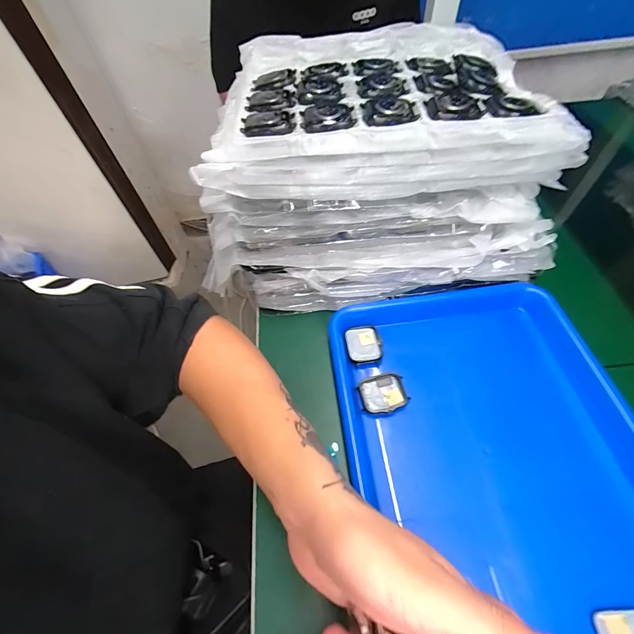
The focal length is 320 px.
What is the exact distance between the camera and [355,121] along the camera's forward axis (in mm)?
282

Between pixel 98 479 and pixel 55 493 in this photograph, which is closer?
pixel 55 493

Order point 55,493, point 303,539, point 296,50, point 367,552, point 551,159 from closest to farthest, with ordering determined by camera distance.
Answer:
point 367,552 → point 303,539 → point 55,493 → point 551,159 → point 296,50

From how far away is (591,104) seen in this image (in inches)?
24.63

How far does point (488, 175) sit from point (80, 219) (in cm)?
128.4

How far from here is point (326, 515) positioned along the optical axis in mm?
173

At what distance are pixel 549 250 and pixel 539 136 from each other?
0.127m

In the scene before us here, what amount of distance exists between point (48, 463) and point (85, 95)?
1.268 metres

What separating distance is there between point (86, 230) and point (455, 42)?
4.051 feet

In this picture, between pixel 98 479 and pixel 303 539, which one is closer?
pixel 303 539

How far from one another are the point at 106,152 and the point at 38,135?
0.164 metres

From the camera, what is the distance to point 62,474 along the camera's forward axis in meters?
0.229

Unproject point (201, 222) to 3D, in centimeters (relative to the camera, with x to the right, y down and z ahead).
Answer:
(-53.4, -44.0, 150.3)

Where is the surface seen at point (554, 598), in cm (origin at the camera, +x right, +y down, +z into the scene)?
(18.3, 21.7, 24.9)

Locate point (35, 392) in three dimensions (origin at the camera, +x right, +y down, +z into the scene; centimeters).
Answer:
(-18.5, 5.0, 21.2)

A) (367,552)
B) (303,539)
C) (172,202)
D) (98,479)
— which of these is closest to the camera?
(367,552)

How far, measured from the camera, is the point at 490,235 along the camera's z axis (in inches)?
13.38

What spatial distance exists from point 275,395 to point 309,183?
191 millimetres

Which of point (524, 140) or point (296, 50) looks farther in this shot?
point (296, 50)

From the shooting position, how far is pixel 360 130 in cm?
27.3

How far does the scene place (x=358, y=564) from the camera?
153mm

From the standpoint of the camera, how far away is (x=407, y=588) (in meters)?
0.143

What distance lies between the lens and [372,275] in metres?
0.361
